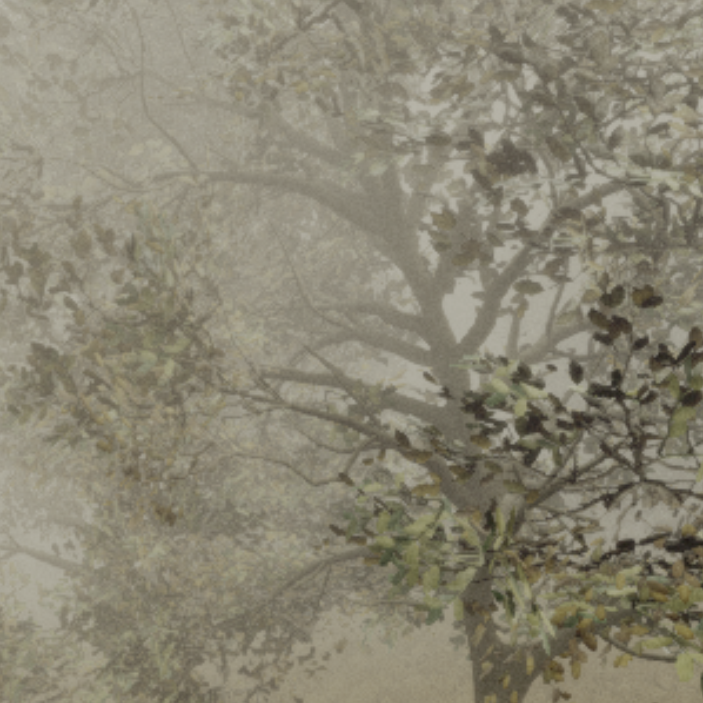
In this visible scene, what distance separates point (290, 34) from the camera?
21.1ft

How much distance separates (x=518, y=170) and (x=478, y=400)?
1.99 m

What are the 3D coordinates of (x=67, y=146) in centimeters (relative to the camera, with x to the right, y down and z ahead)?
(-500, -359, 1228)

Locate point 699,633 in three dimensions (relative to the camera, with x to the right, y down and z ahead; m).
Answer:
(1.94, 1.61, 4.90)

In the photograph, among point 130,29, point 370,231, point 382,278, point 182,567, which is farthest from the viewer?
point 382,278

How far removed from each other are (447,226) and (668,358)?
2932mm

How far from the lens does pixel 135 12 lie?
29.2ft

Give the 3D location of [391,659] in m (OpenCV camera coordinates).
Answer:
(0.80, 7.78, 20.29)

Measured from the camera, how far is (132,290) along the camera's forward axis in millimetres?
6643

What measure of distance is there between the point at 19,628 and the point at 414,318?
701 cm

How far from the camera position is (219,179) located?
9.71 metres

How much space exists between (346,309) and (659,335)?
3.95m

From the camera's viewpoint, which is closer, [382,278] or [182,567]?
[182,567]

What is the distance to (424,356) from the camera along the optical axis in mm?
10316

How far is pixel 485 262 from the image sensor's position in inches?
284

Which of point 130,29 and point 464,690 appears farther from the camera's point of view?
point 464,690

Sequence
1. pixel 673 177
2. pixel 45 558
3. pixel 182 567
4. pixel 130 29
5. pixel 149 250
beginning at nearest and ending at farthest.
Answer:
pixel 673 177 → pixel 149 250 → pixel 182 567 → pixel 130 29 → pixel 45 558

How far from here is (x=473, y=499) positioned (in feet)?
31.0

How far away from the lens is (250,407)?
776cm

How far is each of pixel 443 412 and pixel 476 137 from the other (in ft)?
14.5

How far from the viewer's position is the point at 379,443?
8522mm

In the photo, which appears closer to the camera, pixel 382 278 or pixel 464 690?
pixel 464 690

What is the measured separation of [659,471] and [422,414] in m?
28.8
